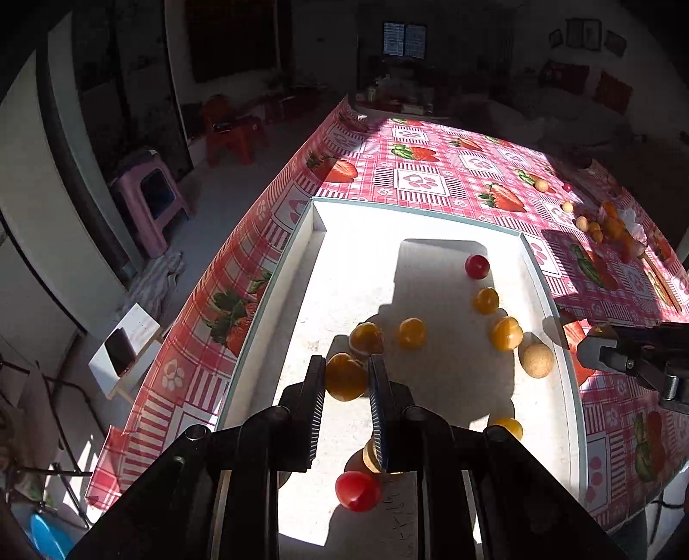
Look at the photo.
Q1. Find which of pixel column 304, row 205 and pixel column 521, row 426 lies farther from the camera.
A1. pixel column 304, row 205

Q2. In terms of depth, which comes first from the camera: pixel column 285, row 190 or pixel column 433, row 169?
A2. pixel column 285, row 190

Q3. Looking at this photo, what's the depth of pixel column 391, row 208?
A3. 22.5 cm

